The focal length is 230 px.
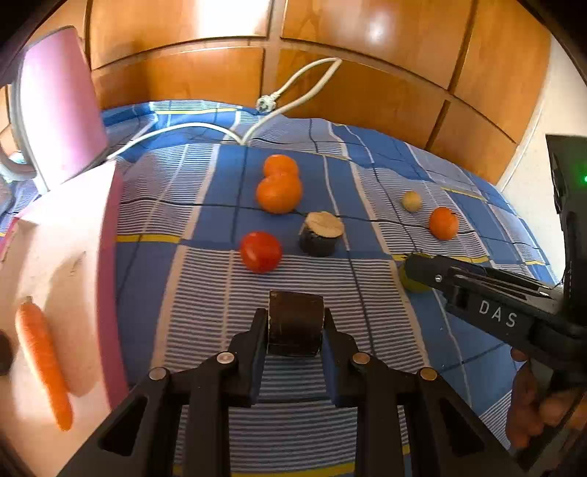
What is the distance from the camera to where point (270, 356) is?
12.0 centimetres

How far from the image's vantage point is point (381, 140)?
13.91 inches

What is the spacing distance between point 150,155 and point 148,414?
0.291 meters

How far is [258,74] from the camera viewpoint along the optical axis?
299mm

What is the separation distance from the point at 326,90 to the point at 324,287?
373 millimetres

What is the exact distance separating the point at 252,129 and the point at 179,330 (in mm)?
220

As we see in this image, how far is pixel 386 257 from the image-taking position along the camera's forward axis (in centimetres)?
18.8

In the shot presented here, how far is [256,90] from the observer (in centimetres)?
32.3

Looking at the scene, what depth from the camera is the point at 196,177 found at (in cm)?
21.7

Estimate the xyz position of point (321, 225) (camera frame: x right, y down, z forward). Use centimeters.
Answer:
(2.3, -2.3, 16.7)

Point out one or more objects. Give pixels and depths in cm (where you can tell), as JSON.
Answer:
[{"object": "striped blue bedsheet", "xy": [206, 301], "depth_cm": 13.4}, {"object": "dark eggplant chunk", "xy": [296, 323], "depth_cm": 10.2}, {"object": "green fruit", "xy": [413, 285]}, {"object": "carrot", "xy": [44, 364]}]

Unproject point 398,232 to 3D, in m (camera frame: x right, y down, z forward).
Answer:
(0.110, -0.024, 0.214)

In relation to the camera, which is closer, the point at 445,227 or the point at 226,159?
the point at 445,227

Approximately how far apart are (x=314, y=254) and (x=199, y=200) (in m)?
0.118

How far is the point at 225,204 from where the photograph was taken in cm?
19.6

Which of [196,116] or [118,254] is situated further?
[196,116]

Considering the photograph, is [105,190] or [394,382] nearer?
[394,382]

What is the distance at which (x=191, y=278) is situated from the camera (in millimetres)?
143
